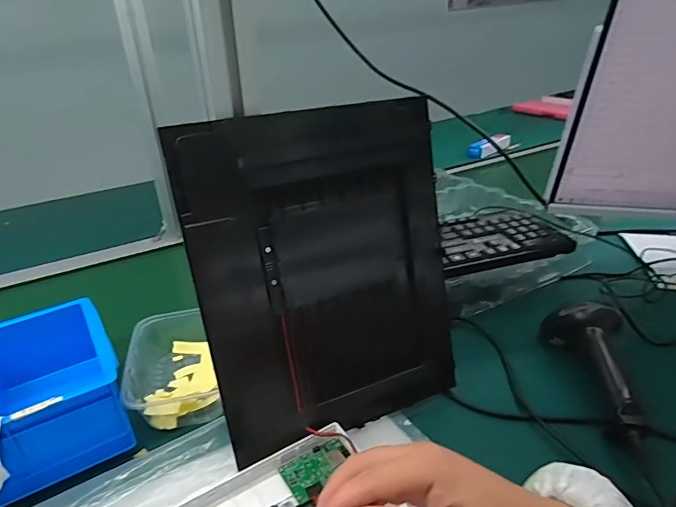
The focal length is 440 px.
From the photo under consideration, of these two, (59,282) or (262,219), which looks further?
(59,282)

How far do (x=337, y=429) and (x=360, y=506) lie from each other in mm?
187

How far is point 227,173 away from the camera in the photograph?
1.131 feet

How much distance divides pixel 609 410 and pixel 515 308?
25.1cm

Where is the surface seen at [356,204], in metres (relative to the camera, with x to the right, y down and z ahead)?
(0.014, -0.043, 0.404)

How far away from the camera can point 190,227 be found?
33.6 centimetres

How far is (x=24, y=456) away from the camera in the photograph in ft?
1.128

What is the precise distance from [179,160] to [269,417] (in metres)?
0.227

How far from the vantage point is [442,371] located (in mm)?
473

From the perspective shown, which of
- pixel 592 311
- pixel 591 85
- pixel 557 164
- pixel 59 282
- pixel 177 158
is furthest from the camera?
pixel 59 282

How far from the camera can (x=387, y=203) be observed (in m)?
0.422

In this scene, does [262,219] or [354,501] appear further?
[262,219]

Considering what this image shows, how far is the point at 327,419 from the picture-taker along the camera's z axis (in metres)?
0.409

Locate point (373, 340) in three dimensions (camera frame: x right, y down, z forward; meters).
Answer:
(0.033, 0.086, 0.429)

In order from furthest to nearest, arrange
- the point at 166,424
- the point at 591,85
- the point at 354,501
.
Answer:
the point at 591,85, the point at 166,424, the point at 354,501

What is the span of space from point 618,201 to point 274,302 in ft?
1.767

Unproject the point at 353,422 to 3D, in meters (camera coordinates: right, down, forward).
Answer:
(0.014, 0.166, 0.424)

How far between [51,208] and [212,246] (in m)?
0.901

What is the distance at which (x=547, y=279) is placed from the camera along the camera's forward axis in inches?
27.26

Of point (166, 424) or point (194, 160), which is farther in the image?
point (166, 424)

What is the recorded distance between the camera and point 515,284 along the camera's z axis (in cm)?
66.5

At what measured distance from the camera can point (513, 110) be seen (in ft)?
5.578

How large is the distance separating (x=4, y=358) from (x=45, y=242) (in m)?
0.645
